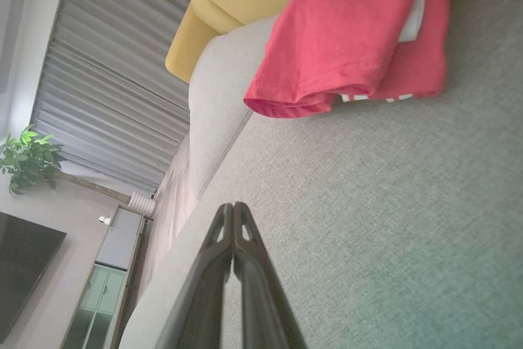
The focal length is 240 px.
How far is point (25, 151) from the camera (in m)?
2.845
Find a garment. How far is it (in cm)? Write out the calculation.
Position in the image: (339, 48)
Endpoints: (264, 56), (444, 56)
Apparent size = 444 − 264 = 180 px
Actual size ≈ 12.8 cm
Depth = focal length × actual size / apparent size = 240 × 12.8 / 180 = 17.1 cm
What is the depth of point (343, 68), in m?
0.148
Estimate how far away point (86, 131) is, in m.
3.659
